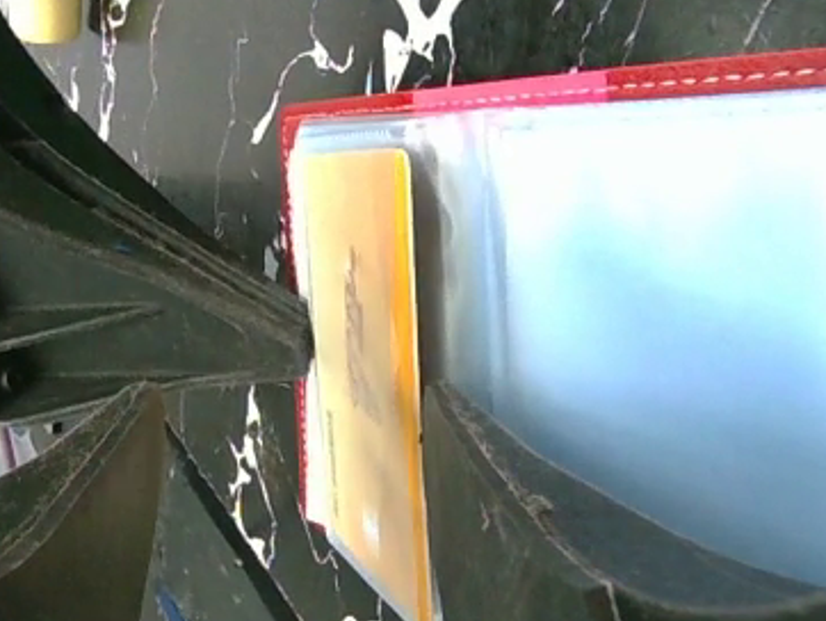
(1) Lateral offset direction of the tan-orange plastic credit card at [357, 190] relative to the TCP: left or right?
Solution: right
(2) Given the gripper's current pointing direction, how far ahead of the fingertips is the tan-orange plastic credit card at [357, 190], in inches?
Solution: 1.7
